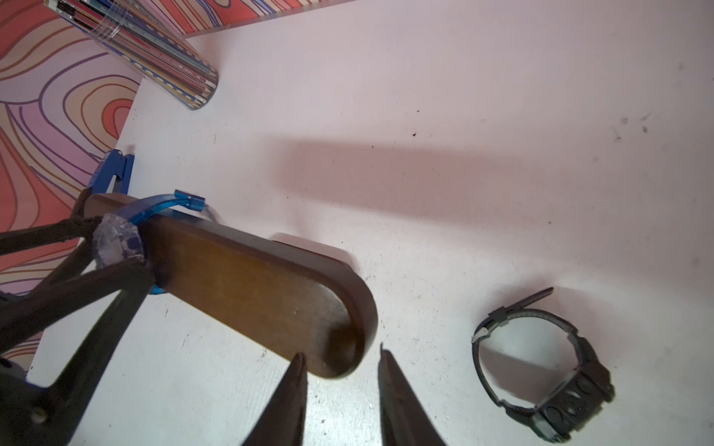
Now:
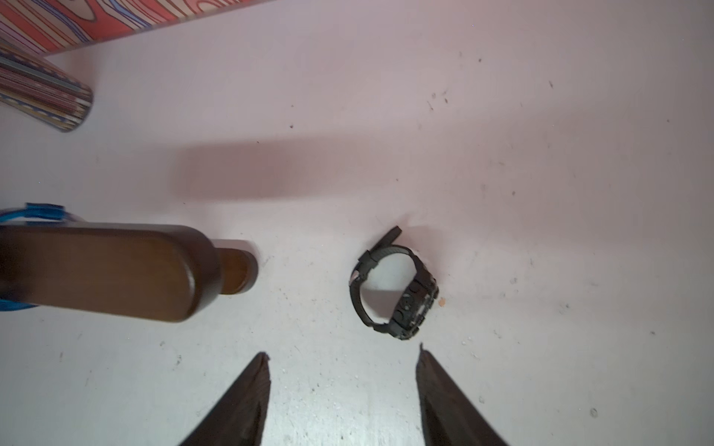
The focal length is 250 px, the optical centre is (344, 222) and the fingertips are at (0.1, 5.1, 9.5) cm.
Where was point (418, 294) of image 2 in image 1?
[592, 398]
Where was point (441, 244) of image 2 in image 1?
[608, 322]
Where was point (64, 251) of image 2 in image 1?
[214, 260]
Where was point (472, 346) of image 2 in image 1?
out of view
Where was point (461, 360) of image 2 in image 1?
out of view
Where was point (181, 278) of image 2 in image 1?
[341, 337]
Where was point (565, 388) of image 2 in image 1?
out of view
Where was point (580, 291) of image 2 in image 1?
out of view
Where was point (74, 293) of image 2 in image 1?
[216, 303]
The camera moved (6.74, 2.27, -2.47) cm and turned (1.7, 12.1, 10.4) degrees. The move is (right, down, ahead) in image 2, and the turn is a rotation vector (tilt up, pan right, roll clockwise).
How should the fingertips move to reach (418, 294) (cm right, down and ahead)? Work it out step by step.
Match in image 1: (592, 398)
Lens distortion: small
With the camera's turn undone = (592, 398) rotated by (-1.7, -12.1, -10.4) degrees = (530, 342)
Parallax in x = 530 − 418 = 112 px
Pixels from centre = 530 − 344 = 186 px
Depth = (focal length × move right − pixels from centre × move ahead) ÷ parallax = (250 × 6.74 − 186 × (-2.47)) ÷ 112 = (1685 − (-459.42)) ÷ 112 = 2144.42 ÷ 112 = 19.1 cm
Right of the camera ≈ 5.7 cm
Down from the camera ≈ 5.2 cm
From the fingertips = (right, down, depth) − fingertips = (5.7, 5.2, 19.1) − (0.1, 5.1, 9.5) = (5.6, 0.1, 9.6) cm
Between the fingers? no
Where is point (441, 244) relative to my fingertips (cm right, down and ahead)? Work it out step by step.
Match in image 1: (608, 322)
Lens distortion: small
With the camera's turn undone = (608, 322) rotated by (-1.7, -12.1, -10.4) degrees = (528, 275)
Parallax in x = 528 − 441 = 87 px
Pixels from centre = 528 − 344 = 184 px
Depth = (focal length × move right − pixels from centre × move ahead) ÷ parallax = (250 × 6.74 − 184 × (-2.47)) ÷ 87 = (1685 − (-454.48)) ÷ 87 = 2139.48 ÷ 87 = 24.6 cm
Right of the camera ≈ 9.5 cm
Down from the camera ≈ 2.0 cm
From the fingertips = (right, down, depth) − fingertips = (9.5, 2.0, 24.6) − (0.1, 5.1, 9.5) = (9.4, -3.1, 15.1) cm
Between the fingers? no
